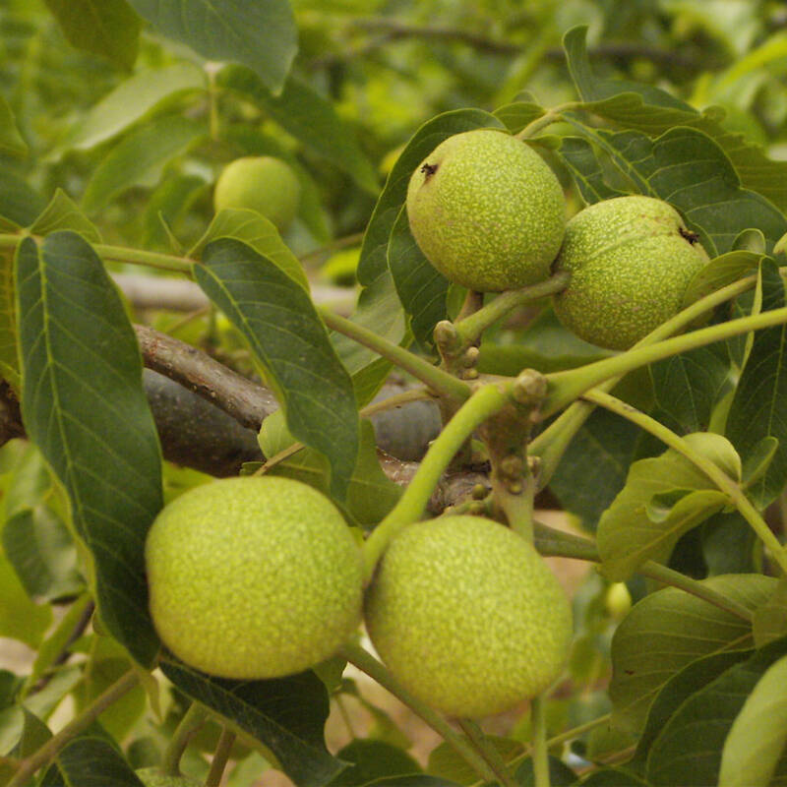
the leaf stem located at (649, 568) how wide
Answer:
0.5 cm
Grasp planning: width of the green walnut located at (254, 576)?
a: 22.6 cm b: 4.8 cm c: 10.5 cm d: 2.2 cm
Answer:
b
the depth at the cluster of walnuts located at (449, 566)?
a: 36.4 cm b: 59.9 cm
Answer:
a
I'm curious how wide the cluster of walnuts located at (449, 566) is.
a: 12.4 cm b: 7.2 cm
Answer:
a
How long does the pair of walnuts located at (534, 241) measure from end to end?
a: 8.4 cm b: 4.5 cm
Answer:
a
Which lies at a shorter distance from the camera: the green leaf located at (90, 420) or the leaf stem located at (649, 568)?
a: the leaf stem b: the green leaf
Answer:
b
